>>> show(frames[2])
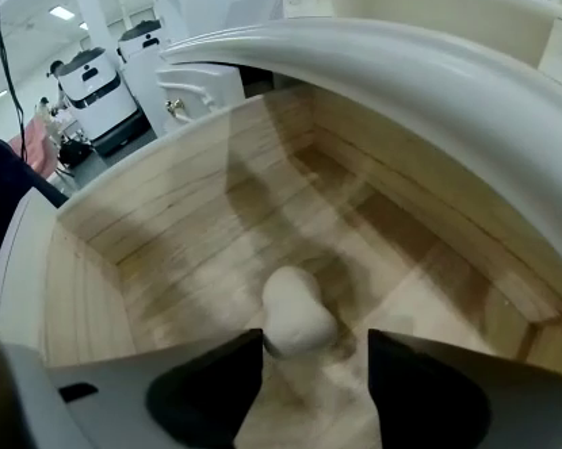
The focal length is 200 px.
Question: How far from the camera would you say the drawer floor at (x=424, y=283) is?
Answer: 12.4 cm.

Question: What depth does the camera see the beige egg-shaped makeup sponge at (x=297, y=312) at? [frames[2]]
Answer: Roughly 10.1 cm from the viewpoint.

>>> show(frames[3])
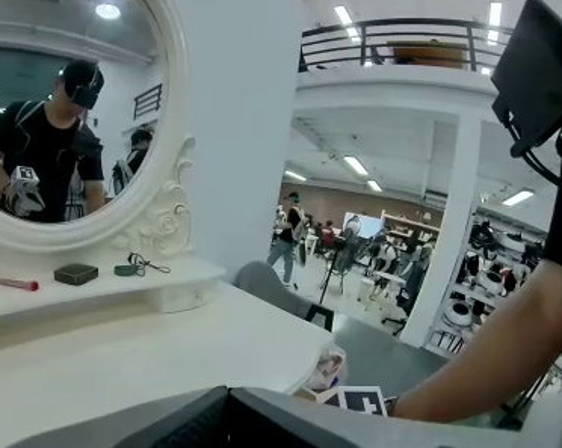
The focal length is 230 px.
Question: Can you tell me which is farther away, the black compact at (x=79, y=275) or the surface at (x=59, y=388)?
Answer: The black compact at (x=79, y=275) is further away.

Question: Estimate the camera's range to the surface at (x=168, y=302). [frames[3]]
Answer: 43.7 cm, roughly.

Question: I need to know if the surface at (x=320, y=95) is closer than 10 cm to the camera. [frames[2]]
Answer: No

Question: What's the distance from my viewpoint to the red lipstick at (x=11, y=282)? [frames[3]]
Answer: Maybe 20.9 cm.

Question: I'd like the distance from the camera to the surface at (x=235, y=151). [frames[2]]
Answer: Estimated at 18.2 cm.

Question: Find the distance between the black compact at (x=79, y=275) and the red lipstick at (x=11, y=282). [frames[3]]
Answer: My estimate is 12.9 cm.

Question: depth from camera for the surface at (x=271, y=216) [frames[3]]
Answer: Around 101.6 cm.

